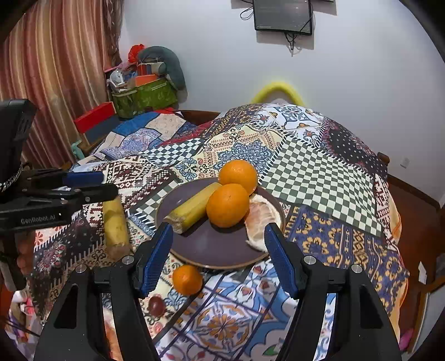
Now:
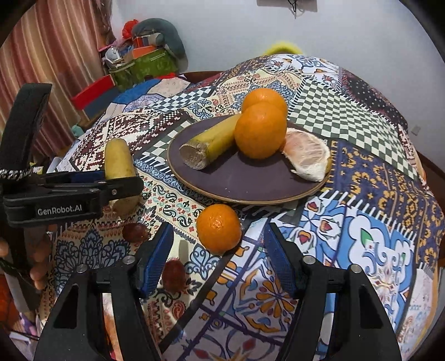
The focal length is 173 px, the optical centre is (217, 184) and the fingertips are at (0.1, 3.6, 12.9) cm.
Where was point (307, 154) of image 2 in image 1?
[261, 228]
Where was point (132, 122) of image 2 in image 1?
[129, 174]
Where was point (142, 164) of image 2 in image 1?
[136, 220]
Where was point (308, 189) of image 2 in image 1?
[253, 258]
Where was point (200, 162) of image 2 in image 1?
[179, 230]
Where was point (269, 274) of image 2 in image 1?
[218, 312]
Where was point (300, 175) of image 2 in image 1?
[251, 246]
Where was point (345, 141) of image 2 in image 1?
[307, 207]
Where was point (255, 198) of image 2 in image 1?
[212, 263]
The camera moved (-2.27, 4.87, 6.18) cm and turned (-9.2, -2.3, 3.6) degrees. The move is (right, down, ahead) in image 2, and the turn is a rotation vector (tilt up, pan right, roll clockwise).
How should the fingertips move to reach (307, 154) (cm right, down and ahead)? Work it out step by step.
Match in image 1: (261, 228)
Lens distortion: too large to triangulate
Depth: about 15.4 cm
Right of the camera: about 9.0 cm
Down from the camera: about -3.0 cm
Offset = (right, down, depth) - fingertips = (9.0, -3.0, 15.4) - (0.1, 3.6, 12.9) = (8.9, -6.6, 2.5) cm
Is that point where the fingertips would close? no
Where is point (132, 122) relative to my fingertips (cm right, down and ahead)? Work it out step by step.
Match in image 1: (129, 174)
Lens distortion: too large to triangulate
Depth: about 27.3 cm
Right of the camera: about -15.4 cm
Down from the camera: about -11.4 cm
Offset = (right, down, depth) - fingertips = (-15.4, -11.4, 27.3) - (0.1, 3.6, 12.9) = (-15.5, -15.0, 14.4) cm
Is that point where the fingertips would close? no
